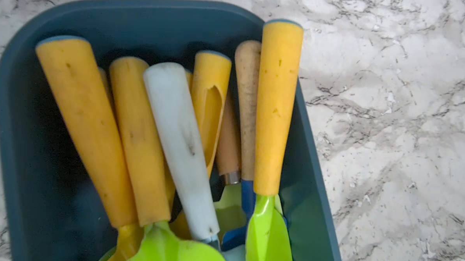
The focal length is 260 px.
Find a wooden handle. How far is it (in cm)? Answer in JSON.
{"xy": [282, 31], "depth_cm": 15.2}
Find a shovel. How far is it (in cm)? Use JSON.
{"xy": [269, 247], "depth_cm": 17.6}
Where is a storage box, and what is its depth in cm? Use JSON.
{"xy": [63, 233], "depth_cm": 15.3}
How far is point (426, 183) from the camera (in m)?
0.286
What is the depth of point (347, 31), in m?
0.285
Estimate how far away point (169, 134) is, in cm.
15.4
